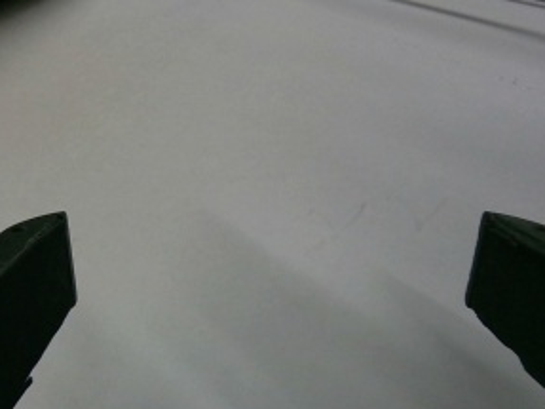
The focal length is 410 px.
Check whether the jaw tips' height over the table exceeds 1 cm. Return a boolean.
True.

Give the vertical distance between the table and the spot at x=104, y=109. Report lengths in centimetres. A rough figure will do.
0

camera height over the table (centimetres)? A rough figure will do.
12

